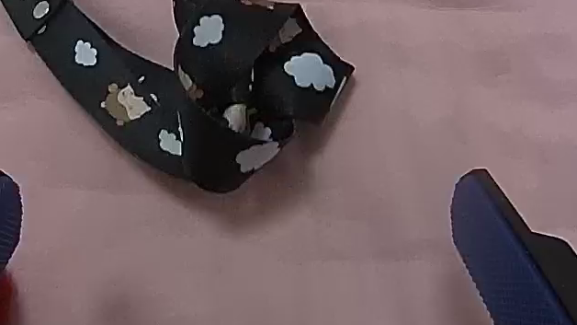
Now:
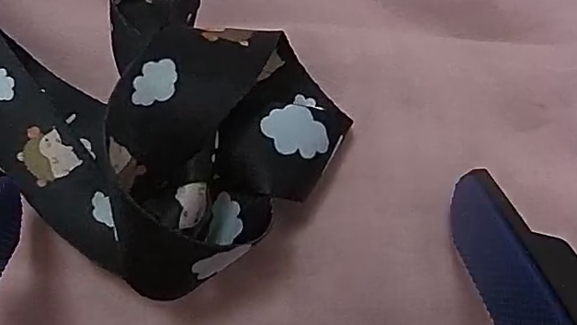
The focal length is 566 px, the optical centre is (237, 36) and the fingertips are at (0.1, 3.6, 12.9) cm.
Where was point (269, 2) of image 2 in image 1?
out of view
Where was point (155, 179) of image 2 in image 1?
[208, 102]
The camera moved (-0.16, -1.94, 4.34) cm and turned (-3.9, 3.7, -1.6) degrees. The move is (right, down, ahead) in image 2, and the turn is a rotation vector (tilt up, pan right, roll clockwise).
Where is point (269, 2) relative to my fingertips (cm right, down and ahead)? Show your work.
In image 1: out of view, so can't triangulate
Estimated depth ≈ 13.9 cm
Right of the camera = (x - centre x) * depth / focal length = (269 - 237) * 13.9 / 566 = 0.8 cm
Down from the camera = (y - centre y) * depth / focal length = (2 - 36) * 13.9 / 566 = -0.8 cm
Offset = (right, down, depth) - fingertips = (0.8, -0.8, 13.9) - (0.1, 3.6, 12.9) = (0.7, -4.4, 1.0) cm
Between the fingers? no
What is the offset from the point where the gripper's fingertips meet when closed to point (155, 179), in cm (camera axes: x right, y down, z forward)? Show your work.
In image 1: (208, 102)
Lens distortion: small
Without the rotation = (208, 102) rotated by (3.9, -3.7, 1.6) degrees = (170, 62)
Shift in y = 62 - 179 = -117 px
Pixels from centre = 62 - 36 = 26 px
Depth = (focal length * move down - pixels from centre * move ahead) / shift = (566 * (-1.94) - 26 * 4.34) / (-117) = (-1098.04 - 112.84) / (-117) = -1210.88 / (-117) = 10.3 cm
Right of the camera = (x - centre x) * depth / focal length = (155 - 237) * 10.3 / 566 = -1.5 cm
Down from the camera = (y - centre y) * depth / focal length = (179 - 36) * 10.3 / 566 = 2.6 cm
Offset = (right, down, depth) - fingertips = (-1.5, 2.6, 10.3) - (0.1, 3.6, 12.9) = (-1.6, -1.0, -2.6) cm
Between the fingers? maybe
